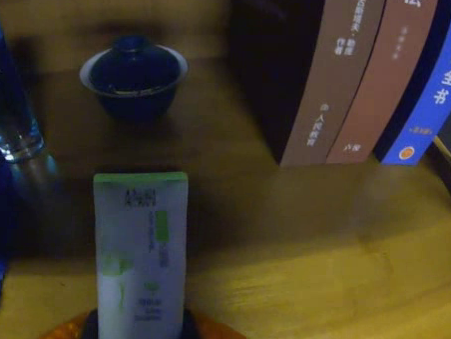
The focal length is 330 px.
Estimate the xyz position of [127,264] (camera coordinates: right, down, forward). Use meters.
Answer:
(-0.033, 0.038, 0.106)

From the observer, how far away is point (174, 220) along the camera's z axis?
0.111 m

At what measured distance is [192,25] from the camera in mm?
285

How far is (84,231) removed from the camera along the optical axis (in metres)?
0.174

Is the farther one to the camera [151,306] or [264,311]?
[264,311]

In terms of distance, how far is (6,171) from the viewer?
16.9 centimetres

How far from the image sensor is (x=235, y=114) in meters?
0.259

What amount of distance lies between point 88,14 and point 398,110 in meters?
0.271

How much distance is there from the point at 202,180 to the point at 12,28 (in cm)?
24.5

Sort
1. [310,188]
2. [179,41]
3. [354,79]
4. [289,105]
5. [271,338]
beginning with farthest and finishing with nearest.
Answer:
1. [179,41]
2. [310,188]
3. [289,105]
4. [354,79]
5. [271,338]

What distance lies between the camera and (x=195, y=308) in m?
0.152

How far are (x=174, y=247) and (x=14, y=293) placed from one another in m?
0.110

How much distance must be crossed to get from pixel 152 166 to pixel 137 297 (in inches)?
4.80

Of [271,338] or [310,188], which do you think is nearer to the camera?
[271,338]

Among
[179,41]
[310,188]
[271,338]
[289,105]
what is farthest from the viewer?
[179,41]

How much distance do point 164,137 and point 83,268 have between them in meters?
0.122

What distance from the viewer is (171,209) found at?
0.112m

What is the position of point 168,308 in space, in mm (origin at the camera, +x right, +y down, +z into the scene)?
(-19, 58, 109)

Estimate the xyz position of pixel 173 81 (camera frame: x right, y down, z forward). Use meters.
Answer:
(-0.032, -0.067, 0.208)

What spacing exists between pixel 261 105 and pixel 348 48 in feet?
0.343

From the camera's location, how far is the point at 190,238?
7.11 inches

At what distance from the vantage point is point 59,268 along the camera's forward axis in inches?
6.13

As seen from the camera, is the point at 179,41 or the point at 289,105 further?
the point at 179,41
